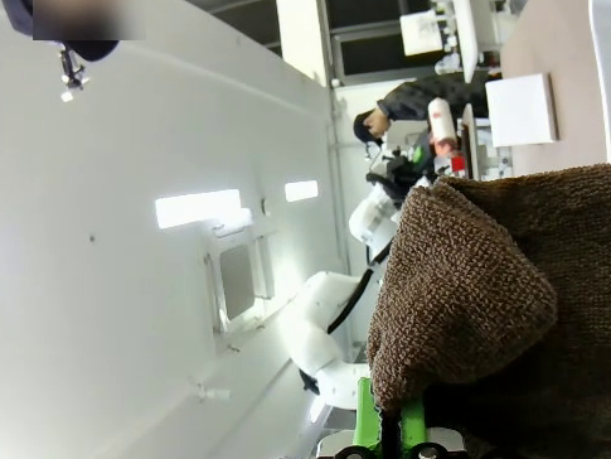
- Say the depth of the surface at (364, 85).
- 558.8 centimeters
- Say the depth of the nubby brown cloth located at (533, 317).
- 10.4 centimeters
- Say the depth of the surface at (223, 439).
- 286.9 centimeters
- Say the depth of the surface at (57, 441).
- 164.1 centimeters
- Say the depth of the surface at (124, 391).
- 210.4 centimeters
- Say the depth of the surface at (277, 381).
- 376.8 centimeters
